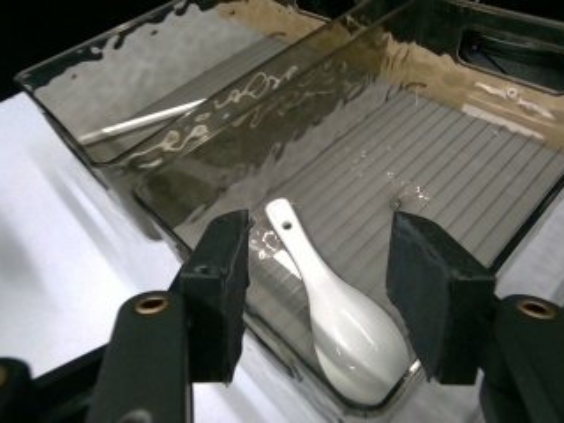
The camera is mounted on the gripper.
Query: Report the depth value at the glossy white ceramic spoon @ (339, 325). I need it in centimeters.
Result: Its depth is about 19.6 centimeters.
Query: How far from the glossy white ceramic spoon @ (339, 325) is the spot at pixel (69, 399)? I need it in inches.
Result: Estimated: 5.9 inches.
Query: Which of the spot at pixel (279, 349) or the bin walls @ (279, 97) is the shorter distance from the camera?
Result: The spot at pixel (279, 349) sits closer.
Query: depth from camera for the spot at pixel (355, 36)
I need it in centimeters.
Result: The spot at pixel (355, 36) sits about 26.7 centimeters away.
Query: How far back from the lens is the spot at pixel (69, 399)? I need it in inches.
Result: It's 2.5 inches away.
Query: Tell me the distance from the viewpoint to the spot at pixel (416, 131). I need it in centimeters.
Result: The spot at pixel (416, 131) sits about 29.4 centimeters away.
